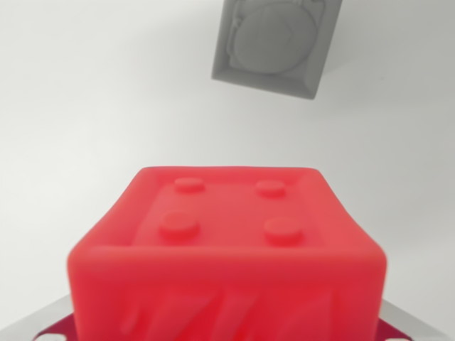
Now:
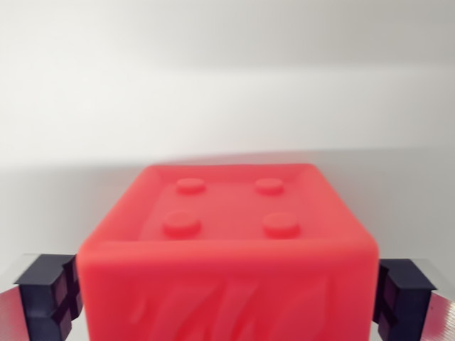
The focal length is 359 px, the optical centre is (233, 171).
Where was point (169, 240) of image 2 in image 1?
moved
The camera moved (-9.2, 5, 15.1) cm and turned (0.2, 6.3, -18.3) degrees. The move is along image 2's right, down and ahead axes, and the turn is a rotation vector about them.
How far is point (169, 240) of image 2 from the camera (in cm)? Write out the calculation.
Same point in image 1: it moved, so can't triangulate
Depth ≈ 7.1 cm
